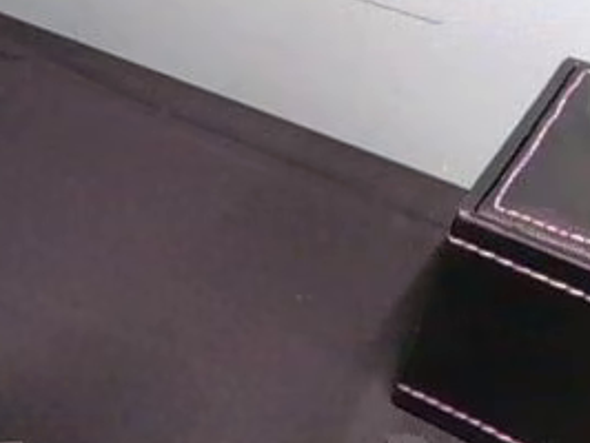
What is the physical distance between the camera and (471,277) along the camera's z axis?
29.3 cm

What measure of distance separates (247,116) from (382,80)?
0.289m

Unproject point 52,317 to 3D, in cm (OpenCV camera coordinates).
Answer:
(-9.9, 4.0, 34.8)

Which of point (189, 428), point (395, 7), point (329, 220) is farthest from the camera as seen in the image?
point (395, 7)

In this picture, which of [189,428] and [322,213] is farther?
[322,213]

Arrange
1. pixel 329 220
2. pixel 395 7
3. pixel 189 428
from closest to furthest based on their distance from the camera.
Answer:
1. pixel 189 428
2. pixel 329 220
3. pixel 395 7

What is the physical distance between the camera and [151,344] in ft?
1.138

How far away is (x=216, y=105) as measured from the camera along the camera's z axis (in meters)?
0.485

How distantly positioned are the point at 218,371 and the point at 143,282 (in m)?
0.057

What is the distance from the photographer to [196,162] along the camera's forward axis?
0.443 metres

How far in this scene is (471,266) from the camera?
290 millimetres

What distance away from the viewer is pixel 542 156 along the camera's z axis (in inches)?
12.30

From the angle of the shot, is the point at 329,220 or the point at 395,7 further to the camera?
the point at 395,7

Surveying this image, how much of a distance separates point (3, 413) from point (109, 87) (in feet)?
0.753

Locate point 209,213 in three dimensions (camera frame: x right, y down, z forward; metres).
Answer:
(-0.041, -0.004, 0.413)

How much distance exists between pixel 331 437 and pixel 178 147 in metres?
0.186

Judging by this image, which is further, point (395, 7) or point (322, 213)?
point (395, 7)

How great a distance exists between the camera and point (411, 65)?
72.7 cm

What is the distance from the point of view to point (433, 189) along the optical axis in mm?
454

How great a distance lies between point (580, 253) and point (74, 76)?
1.029ft

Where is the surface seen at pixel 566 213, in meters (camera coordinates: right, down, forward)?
(0.083, -0.003, 0.289)

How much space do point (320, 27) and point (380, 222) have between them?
1.182ft

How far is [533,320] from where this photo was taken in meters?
0.290
